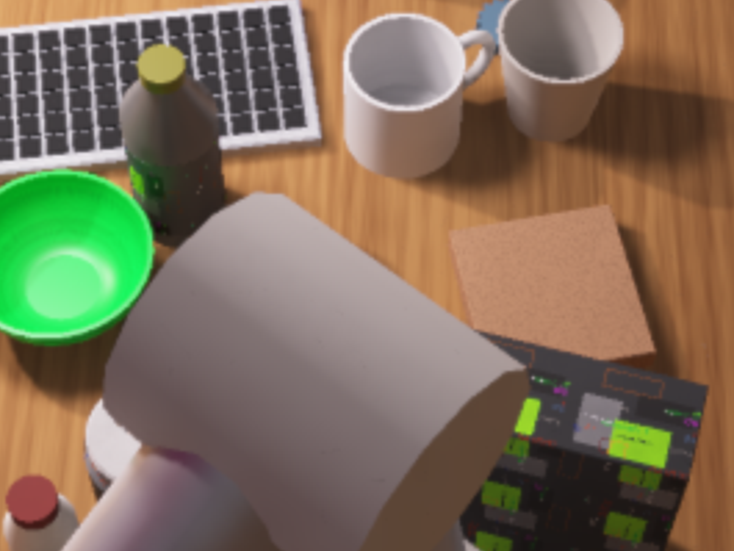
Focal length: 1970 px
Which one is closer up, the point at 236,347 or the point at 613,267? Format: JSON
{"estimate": "point at 236,347"}
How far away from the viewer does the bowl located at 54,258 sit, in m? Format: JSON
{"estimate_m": 1.37}
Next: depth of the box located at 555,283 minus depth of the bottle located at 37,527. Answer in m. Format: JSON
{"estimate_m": 0.20}
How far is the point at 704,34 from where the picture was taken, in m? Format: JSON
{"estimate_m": 1.48}
